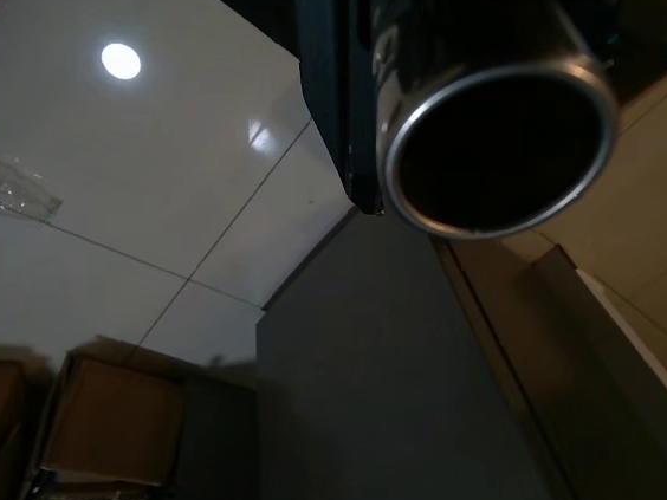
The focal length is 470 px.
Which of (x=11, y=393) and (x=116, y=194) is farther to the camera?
(x=11, y=393)

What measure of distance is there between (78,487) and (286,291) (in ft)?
2.02

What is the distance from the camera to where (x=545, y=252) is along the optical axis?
3.866ft

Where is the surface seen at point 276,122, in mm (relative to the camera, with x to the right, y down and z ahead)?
(-106, -236, 866)

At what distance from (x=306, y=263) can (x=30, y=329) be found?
662mm

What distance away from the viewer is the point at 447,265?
0.74 m

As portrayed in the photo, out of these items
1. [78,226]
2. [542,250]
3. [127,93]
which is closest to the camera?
[127,93]

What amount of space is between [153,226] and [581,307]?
3.180 feet

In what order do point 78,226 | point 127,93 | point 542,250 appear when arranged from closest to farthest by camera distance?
point 127,93 < point 78,226 < point 542,250

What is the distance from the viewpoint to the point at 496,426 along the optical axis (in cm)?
54.3

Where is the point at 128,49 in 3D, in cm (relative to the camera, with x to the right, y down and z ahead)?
(-33.1, -32.5, 76.0)

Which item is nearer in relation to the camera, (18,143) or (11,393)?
(18,143)

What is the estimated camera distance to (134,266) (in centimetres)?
102.3

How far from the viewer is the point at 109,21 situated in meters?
0.73

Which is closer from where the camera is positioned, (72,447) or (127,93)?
(127,93)

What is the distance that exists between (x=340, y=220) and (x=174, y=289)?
1.365 ft

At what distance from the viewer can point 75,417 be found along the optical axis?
40.22 inches

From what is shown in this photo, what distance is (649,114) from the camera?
3.079 feet

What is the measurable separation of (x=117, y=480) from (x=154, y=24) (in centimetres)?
92.9

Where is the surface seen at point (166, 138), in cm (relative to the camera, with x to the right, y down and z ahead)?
(-30.6, -20.3, 85.9)

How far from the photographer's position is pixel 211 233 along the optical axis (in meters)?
1.00

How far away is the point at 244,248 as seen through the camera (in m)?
1.04

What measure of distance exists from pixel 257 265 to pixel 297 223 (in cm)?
14.7
